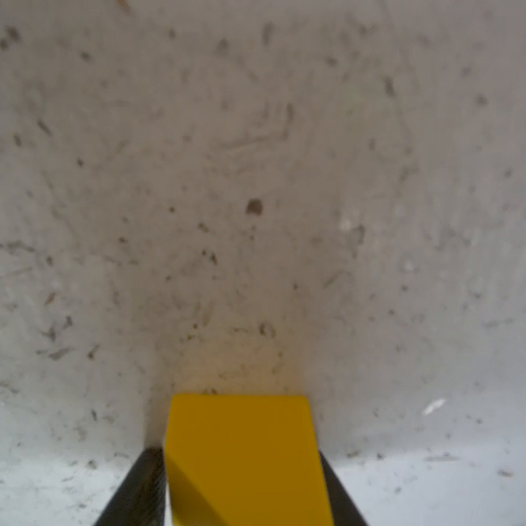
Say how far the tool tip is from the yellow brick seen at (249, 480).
Approximately 30 millimetres.

